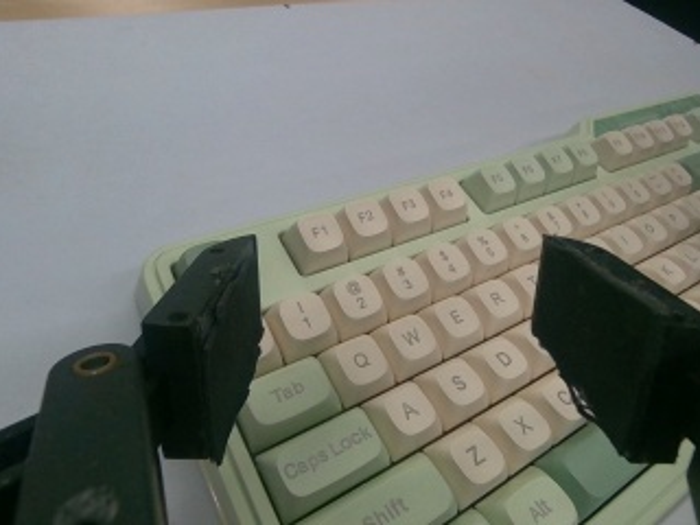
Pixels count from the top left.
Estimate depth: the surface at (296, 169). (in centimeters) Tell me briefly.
The z-distance from the camera to the surface at (296, 169) is 24.0 cm.
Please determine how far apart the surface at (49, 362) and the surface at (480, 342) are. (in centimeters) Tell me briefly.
distance from the surface at (49, 362) to the surface at (480, 342) is roughly 14.2 cm
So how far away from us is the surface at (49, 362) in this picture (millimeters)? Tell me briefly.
From the lens, the surface at (49, 362) is about 155 mm away.
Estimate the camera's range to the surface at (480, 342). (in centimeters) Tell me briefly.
The z-distance from the camera to the surface at (480, 342) is 15.7 cm.
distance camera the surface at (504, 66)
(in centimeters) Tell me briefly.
The surface at (504, 66) is at a depth of 36.0 cm.
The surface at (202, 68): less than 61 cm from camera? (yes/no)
Yes.
